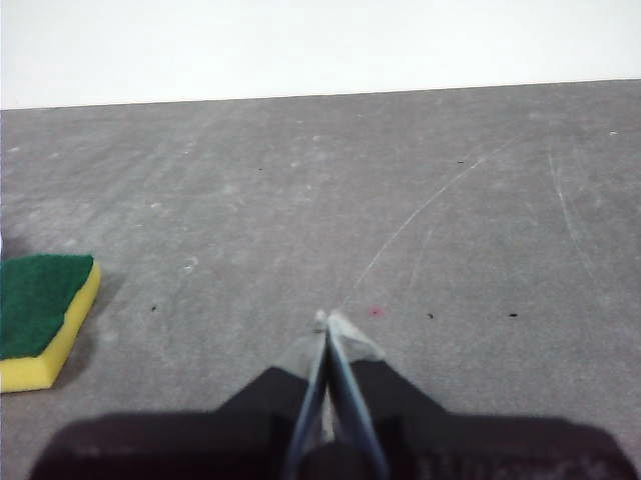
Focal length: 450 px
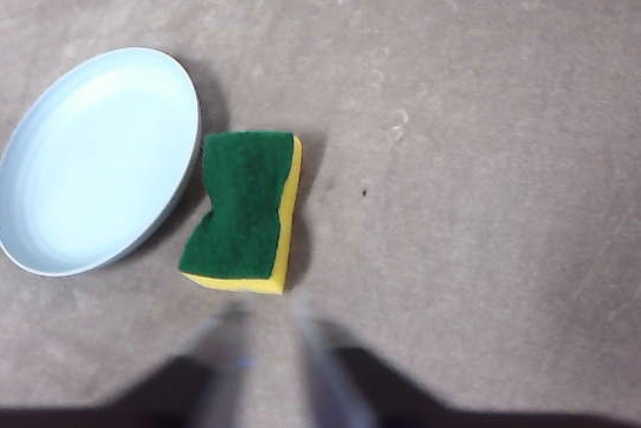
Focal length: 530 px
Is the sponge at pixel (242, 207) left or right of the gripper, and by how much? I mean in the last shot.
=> 16 mm to the left
